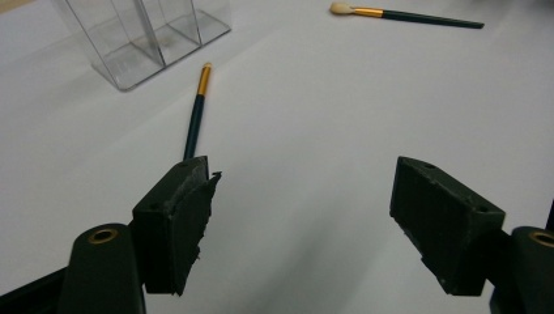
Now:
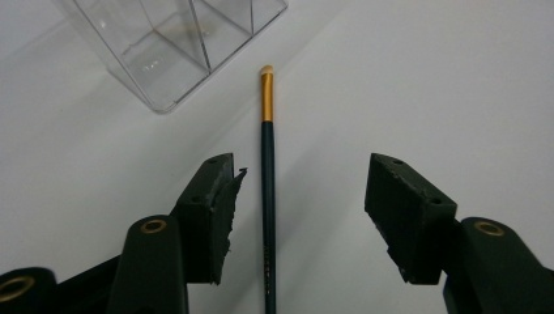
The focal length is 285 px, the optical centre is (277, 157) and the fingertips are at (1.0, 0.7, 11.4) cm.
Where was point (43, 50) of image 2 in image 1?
[49, 54]
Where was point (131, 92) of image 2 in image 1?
[105, 78]
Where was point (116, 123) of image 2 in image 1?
[89, 98]
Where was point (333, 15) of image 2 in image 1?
[265, 34]
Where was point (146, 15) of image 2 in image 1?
[126, 34]
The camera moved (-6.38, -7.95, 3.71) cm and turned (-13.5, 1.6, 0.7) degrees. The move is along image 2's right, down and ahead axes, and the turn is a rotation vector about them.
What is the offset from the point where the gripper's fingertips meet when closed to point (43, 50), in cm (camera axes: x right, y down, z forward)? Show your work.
Match in image 1: (49, 54)
Lens distortion: small
With the camera's turn undone = (49, 54) rotated by (13.5, -1.6, -0.7) degrees = (3, -31)
Shift in y = -31 − 50 = -81 px
Pixels from centre = -31 − 157 = -188 px
Depth = (focal length × move down − pixels from centre × move ahead) ÷ shift = (285 × (-7.95) − (-188) × 3.71) ÷ (-81) = (-2265.75 − (-697.48)) ÷ (-81) = -1568.27 ÷ (-81) = 19.4 cm
Right of the camera ≈ -16.1 cm
Down from the camera ≈ -7.4 cm
From the fingertips = (right, down, depth) − fingertips = (-16.1, -7.4, 19.4) − (1.0, 0.7, 11.4) = (-17.1, -8.1, 8.0) cm
If I closed now, would that point be between the fingertips? no
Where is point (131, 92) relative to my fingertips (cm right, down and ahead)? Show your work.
Match in image 1: (105, 78)
Lens distortion: small
With the camera's turn undone = (105, 78) rotated by (13.5, -1.6, -0.7) degrees = (74, -1)
Shift in y = -1 − 92 = -93 px
Pixels from centre = -1 − 157 = -158 px
Depth = (focal length × move down − pixels from centre × move ahead) ÷ shift = (285 × (-7.95) − (-158) × 3.71) ÷ (-93) = (-2265.75 − (-586.18)) ÷ (-93) = -1679.57 ÷ (-93) = 18.1 cm
Right of the camera = (x − centre x) × depth ÷ focal length = (131 − 277) × 18.1 ÷ 285 = -9.3 cm
Down from the camera = (y − centre y) × depth ÷ focal length = (92 − 157) × 18.1 ÷ 285 = -4.1 cm
From the fingertips = (right, down, depth) − fingertips = (-9.3, -4.1, 18.1) − (1.0, 0.7, 11.4) = (-10.3, -4.8, 6.7) cm
If I closed now, would that point be between the fingertips? no
